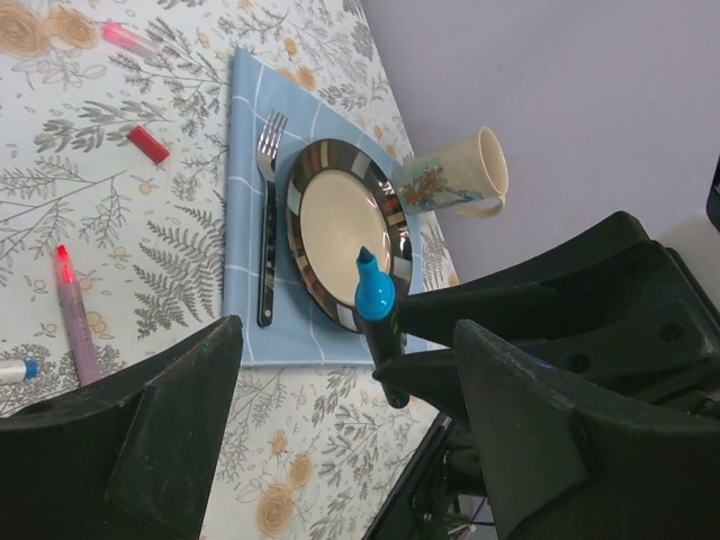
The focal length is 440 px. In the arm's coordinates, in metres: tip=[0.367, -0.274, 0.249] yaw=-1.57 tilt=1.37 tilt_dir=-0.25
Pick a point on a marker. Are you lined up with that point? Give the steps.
Marker: at (69, 289)
Going straight down, the gripper lands at: (77, 380)
Gap right in the picture ≈ -0.021 m
Gap up in the picture ≈ 0.054 m
Picture right, in the arm's axes = (cos(yaw), sin(yaw)) = (cos(-1.57), sin(-1.57)) = (0.001, -1.000)
Picture up, in the arm's axes = (-sin(yaw), cos(yaw)) = (1.000, 0.001)
Move = gap right × picture right + gap up × picture up = -0.021 × (0.001, -1.000) + 0.054 × (1.000, 0.001) = (0.054, 0.021) m
New position = tip + move = (0.367, -0.274) + (0.054, 0.021) = (0.421, -0.253) m
Distance to move = √(0.054² + 0.021²) = 0.058 m
Lined up (within 0.02 m)? 0.058 ≥ 0.02, so no
